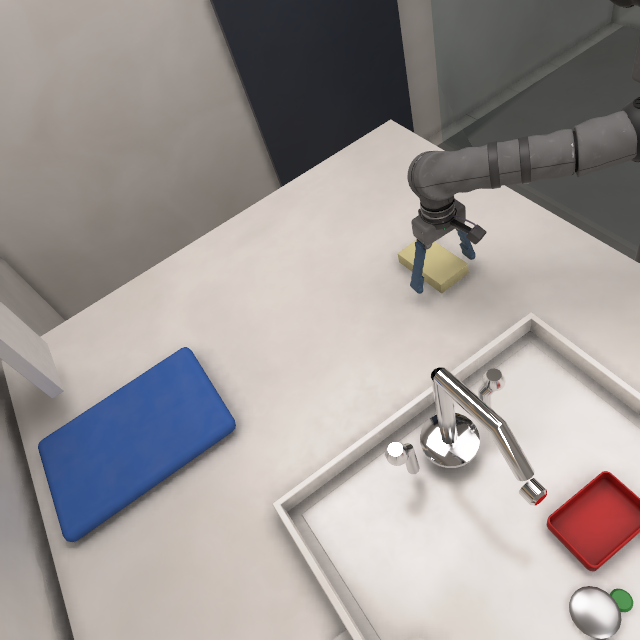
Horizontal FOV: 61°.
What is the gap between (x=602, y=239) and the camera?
2.23 meters

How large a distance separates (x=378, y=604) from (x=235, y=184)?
1.99 meters

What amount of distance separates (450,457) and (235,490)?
0.40m

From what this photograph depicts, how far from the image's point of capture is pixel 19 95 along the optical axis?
71.12 inches

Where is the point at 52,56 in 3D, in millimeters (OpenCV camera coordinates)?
(-882, -869, 1792)

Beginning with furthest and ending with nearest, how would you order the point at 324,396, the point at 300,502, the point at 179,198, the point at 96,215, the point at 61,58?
the point at 179,198, the point at 96,215, the point at 61,58, the point at 324,396, the point at 300,502

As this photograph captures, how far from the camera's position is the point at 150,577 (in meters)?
0.95

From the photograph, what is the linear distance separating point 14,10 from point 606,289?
6.058 ft

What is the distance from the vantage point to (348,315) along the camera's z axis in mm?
1199

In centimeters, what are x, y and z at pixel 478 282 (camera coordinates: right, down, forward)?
(34.0, -8.0, 116.6)

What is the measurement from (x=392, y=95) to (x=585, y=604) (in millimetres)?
2340

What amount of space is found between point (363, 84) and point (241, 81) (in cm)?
60.0

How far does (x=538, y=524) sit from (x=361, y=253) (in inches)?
27.68

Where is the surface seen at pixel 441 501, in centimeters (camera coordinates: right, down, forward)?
(20.3, 30.3, 90.8)

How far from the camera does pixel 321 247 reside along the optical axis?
4.430 feet

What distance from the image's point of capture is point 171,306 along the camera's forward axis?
4.445 feet

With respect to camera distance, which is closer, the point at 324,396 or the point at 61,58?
the point at 324,396

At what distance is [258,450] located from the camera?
1052mm

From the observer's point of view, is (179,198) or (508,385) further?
(179,198)

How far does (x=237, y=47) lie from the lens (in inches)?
81.06

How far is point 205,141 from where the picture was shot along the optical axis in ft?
7.41

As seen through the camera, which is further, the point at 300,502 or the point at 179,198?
the point at 179,198

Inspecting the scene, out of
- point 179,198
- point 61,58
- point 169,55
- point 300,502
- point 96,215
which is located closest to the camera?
point 300,502
